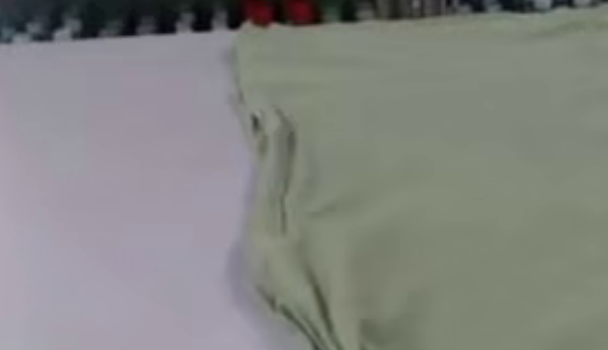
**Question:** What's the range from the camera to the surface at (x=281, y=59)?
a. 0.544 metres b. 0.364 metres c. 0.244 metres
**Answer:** a.

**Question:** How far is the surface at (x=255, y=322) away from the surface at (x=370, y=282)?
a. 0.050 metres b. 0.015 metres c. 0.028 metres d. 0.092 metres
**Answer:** a.

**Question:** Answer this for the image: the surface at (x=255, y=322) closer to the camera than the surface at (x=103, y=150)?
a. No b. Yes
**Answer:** b.

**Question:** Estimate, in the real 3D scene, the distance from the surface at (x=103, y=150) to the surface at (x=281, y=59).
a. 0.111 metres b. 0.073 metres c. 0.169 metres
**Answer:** c.

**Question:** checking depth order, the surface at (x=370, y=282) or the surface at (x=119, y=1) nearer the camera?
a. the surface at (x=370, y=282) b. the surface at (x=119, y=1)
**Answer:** a.

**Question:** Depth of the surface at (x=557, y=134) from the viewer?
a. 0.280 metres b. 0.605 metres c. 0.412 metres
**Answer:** c.

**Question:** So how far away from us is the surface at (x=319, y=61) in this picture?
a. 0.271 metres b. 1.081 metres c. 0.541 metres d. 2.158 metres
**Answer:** c.

